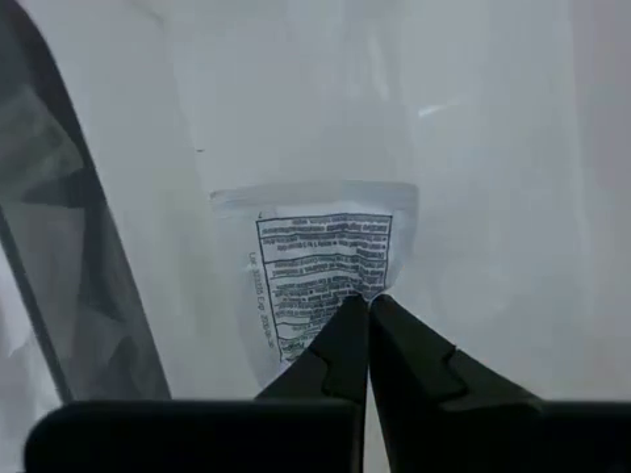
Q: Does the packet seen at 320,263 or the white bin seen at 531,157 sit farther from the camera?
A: white bin
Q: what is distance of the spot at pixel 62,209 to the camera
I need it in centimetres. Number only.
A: 14.6
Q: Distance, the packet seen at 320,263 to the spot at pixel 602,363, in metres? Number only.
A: 0.109
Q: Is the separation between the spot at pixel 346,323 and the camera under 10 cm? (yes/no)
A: yes
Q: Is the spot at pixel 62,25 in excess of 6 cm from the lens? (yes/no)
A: yes
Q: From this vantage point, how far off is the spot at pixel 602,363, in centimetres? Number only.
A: 14.4
